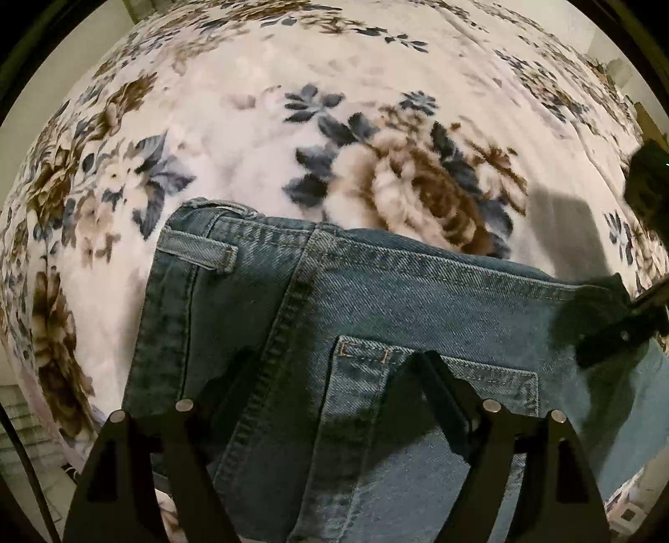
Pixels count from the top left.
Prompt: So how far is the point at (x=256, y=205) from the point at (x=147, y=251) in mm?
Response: 76

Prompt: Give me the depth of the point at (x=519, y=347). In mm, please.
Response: 108

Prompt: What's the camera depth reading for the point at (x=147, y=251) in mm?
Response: 125

